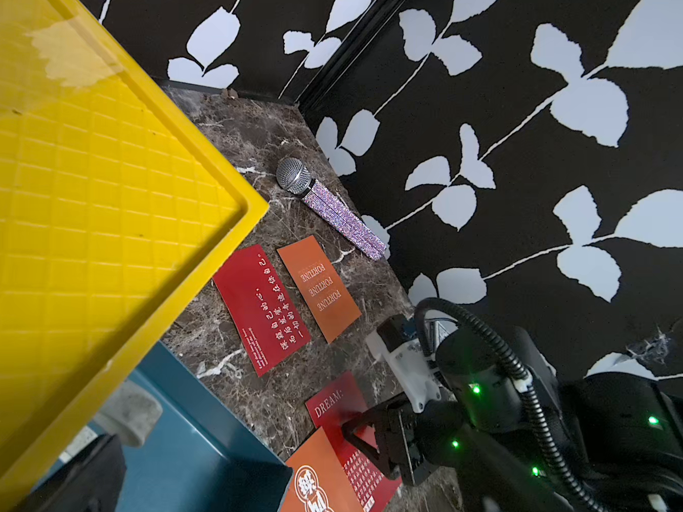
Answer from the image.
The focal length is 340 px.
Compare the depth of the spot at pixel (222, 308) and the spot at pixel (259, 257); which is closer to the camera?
spot at pixel (222, 308)
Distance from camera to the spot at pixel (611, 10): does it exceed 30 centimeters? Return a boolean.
true
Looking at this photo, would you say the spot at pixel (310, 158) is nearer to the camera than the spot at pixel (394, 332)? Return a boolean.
false
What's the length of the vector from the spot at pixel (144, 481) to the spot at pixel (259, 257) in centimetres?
26.5
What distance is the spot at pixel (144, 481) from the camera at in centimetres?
25.0
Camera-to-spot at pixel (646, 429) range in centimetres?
25.9
